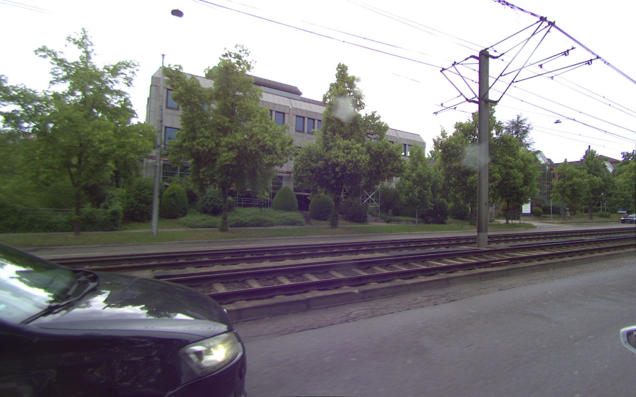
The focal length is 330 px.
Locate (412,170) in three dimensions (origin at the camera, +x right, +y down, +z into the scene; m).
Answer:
(7.81, -2.46, 27.74)

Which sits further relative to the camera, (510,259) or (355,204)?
(355,204)

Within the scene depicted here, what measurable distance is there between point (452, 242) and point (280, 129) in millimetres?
10489

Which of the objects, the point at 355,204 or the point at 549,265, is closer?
the point at 549,265

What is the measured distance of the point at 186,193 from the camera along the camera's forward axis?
27106 millimetres

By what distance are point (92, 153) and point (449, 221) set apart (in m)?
28.6

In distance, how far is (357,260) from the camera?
8.15m

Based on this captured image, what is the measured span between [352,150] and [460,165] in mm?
15172

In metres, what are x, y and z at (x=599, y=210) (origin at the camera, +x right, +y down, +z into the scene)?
(51.28, 1.65, 59.89)

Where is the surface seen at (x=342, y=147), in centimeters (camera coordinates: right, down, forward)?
(143, -332, 2102)

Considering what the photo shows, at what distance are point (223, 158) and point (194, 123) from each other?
2497mm

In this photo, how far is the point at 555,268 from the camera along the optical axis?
784cm

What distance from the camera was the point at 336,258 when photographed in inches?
346

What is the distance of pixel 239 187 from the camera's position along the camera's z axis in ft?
77.0

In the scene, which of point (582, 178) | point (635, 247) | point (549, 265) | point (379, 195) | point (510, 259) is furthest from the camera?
point (582, 178)

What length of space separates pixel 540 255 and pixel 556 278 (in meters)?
3.43

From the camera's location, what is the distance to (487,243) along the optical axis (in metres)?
12.1

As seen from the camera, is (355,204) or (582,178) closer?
(355,204)

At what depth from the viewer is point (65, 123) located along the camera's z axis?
14189mm

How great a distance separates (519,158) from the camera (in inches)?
1185

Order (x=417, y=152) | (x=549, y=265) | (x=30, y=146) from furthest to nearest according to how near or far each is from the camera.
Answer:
(x=417, y=152) > (x=30, y=146) > (x=549, y=265)

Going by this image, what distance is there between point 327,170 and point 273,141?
6.13 m

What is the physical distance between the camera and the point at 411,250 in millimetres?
10250
